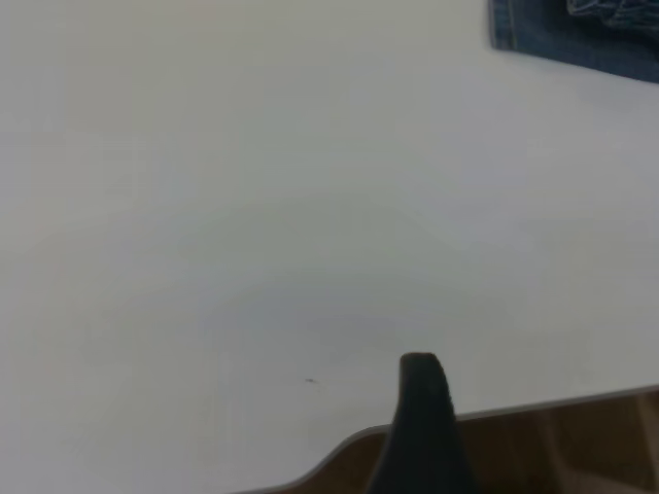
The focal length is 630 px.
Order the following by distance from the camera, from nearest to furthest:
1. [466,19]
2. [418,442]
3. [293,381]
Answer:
[418,442] < [293,381] < [466,19]

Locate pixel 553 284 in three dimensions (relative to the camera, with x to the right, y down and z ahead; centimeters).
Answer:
(14.0, 2.0, 40.9)

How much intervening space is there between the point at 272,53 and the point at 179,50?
2.90 inches

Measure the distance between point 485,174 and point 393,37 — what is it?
15.5cm

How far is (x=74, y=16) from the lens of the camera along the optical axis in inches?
20.47

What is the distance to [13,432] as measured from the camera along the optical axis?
362 millimetres

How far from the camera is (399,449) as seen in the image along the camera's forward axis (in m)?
0.09

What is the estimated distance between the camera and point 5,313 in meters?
0.40

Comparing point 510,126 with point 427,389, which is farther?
point 510,126

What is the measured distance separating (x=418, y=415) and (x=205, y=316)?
0.32 m

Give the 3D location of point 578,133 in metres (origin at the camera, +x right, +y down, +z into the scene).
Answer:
(0.180, -0.090, 0.472)

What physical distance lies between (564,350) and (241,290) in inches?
8.05

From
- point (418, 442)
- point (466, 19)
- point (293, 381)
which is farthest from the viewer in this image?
point (466, 19)

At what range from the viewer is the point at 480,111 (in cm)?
48.8

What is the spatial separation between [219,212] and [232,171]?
37 mm

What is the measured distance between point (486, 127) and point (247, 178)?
18.4 centimetres

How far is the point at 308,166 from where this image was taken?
18.24 inches

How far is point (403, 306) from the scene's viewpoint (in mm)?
404

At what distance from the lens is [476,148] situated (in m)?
0.47

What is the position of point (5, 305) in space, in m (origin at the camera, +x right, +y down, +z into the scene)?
(-0.207, 0.032, 0.400)

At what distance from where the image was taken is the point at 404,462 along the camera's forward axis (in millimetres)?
88

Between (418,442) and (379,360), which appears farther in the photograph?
(379,360)

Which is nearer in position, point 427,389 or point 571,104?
point 427,389
